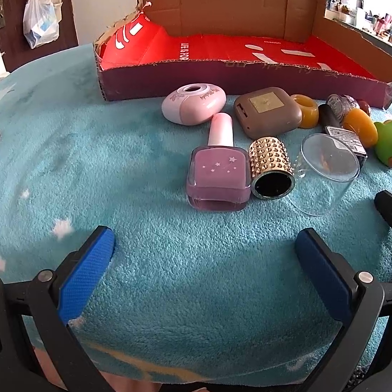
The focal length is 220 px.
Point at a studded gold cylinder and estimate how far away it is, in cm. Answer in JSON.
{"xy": [272, 167], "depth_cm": 11.5}
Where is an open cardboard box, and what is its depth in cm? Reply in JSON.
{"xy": [242, 82], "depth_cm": 19.6}
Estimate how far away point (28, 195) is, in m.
0.122
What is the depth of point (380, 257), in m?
0.094
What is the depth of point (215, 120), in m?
0.160
